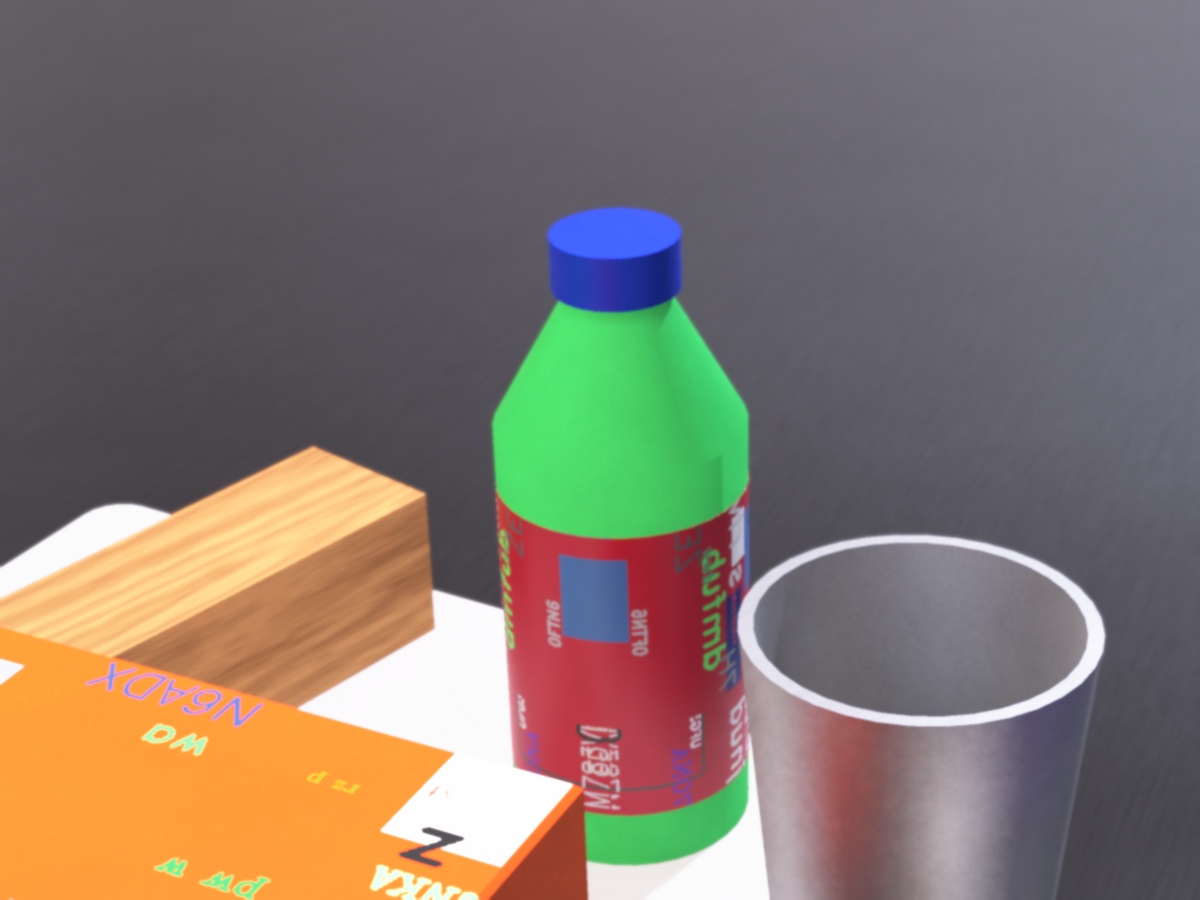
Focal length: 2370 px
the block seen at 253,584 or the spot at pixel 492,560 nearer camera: block seen at 253,584
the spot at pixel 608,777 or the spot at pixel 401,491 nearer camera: spot at pixel 608,777
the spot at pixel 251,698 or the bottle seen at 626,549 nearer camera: spot at pixel 251,698
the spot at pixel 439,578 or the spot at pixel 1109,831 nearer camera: spot at pixel 1109,831
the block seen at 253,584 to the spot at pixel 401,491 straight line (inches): 2.4
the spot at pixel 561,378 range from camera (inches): 21.1
